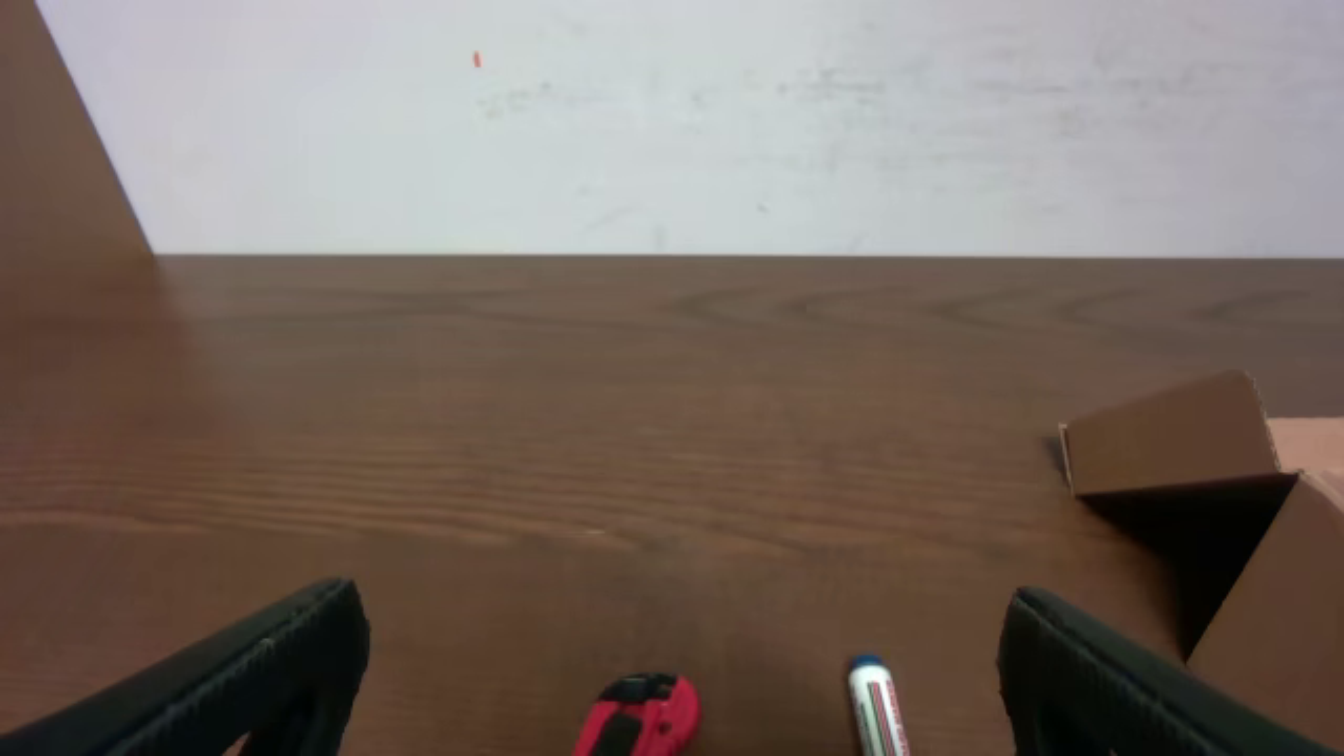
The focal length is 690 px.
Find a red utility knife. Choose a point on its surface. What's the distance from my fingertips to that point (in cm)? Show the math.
Where the fingertips would meet: pixel (671, 621), depth ≈ 9.5 cm
Red utility knife: pixel (641, 721), depth ≈ 24.0 cm
Ahead = object depth - fingertip depth = 24.0 - 9.5 = 14.5 cm
Right of the fingertips ≈ -1.2 cm
Down from the fingertips ≈ 8.7 cm
Total distance = sqrt(ahead^2 + right^2 + down^2) = sqrt(14.5^2 + (-1.2)^2 + 8.7^2) = 17.0 cm
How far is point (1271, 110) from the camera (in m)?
0.50
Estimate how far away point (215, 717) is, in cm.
6.8
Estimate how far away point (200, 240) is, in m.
0.63
